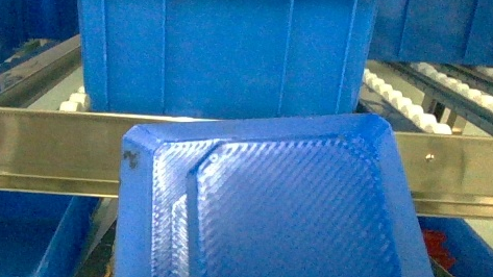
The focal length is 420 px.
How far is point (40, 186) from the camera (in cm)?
45.6
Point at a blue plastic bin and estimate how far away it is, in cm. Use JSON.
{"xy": [271, 240], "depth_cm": 6.4}
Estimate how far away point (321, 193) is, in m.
0.065
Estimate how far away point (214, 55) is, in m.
0.459
